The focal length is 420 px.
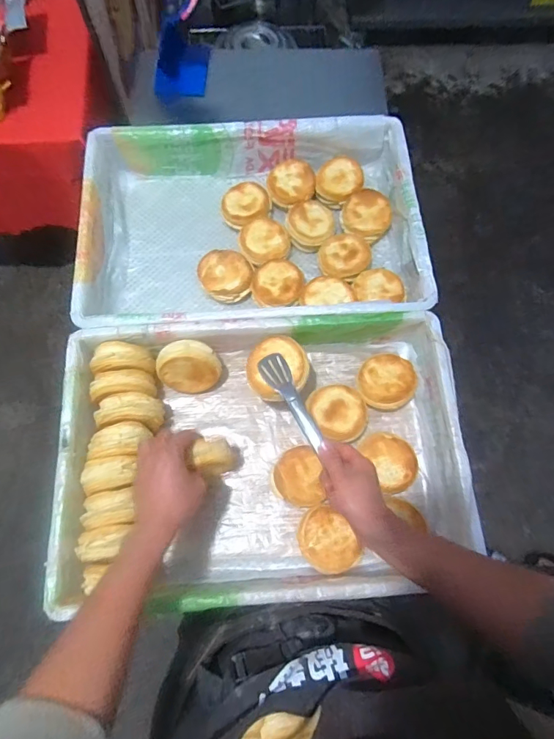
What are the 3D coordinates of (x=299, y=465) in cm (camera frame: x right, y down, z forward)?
(3.6, 15.6, 68.3)

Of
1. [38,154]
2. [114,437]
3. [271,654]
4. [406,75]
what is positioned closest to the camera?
[271,654]

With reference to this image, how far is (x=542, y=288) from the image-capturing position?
184.5 centimetres

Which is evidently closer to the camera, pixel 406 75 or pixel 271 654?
pixel 271 654

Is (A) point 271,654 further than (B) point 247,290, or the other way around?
(B) point 247,290

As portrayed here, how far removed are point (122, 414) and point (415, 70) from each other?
2590mm

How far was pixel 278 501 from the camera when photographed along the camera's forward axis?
70.5 cm

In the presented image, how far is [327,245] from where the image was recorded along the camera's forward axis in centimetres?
82.6

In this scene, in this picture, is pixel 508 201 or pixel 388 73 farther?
pixel 388 73

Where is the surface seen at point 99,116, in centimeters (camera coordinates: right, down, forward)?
(-47.4, -67.6, 112.7)

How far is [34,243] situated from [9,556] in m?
1.18

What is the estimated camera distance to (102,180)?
0.81 metres

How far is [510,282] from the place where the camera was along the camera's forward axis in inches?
64.16

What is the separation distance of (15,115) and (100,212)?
0.57 m

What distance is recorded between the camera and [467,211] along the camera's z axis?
6.698 ft

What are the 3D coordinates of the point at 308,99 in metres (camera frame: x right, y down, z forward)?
(0.077, -0.654, 1.022)

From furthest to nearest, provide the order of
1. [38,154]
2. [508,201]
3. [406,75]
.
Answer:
[406,75], [508,201], [38,154]

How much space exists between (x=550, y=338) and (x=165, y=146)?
1600mm

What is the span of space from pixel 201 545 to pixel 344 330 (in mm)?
423

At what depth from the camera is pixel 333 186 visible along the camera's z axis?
0.87 metres

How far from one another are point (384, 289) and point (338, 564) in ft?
1.57

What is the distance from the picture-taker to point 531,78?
7.146 ft

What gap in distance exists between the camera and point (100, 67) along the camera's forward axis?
1067mm
